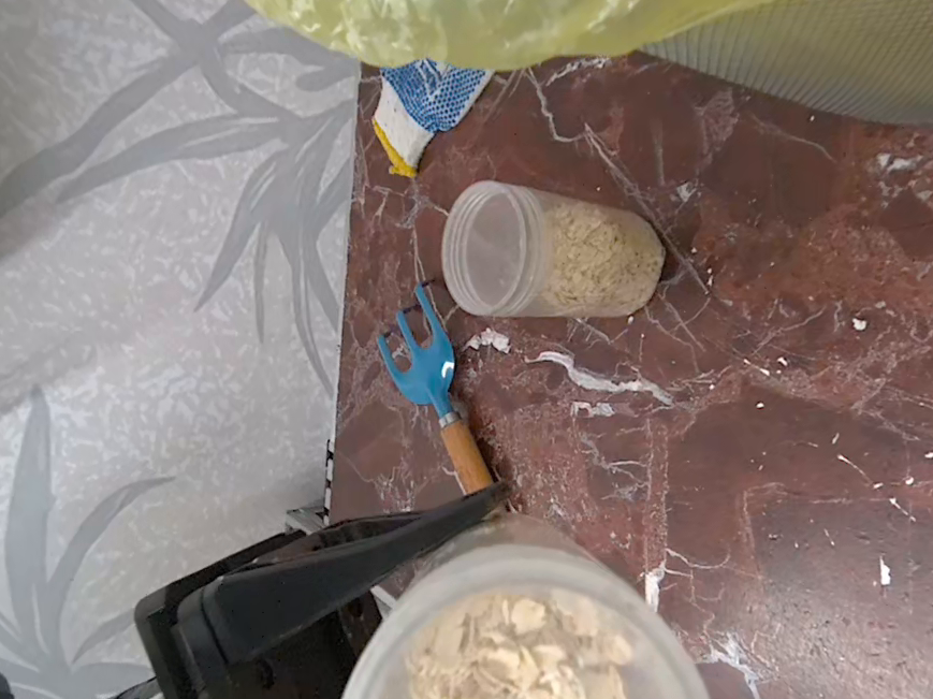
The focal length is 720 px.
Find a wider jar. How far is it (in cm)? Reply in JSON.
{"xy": [536, 252], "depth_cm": 35.8}
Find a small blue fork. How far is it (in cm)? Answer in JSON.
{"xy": [428, 377], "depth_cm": 57.9}
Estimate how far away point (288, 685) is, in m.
0.204
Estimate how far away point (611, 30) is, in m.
0.144
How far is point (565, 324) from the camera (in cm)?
49.8
